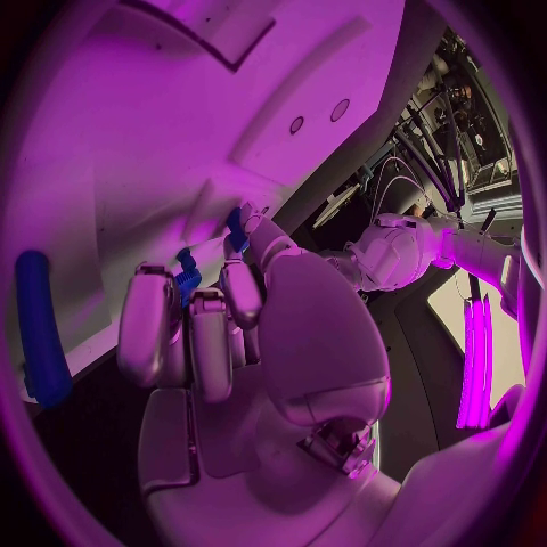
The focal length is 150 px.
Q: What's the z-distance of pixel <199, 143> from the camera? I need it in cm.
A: around 6cm
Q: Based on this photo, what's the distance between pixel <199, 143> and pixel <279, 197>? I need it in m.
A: around 0.13m
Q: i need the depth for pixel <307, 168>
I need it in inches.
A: around 6in
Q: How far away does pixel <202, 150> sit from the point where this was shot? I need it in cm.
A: around 6cm
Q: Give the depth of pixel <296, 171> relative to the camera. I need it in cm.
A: around 14cm
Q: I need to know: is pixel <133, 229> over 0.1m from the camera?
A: no
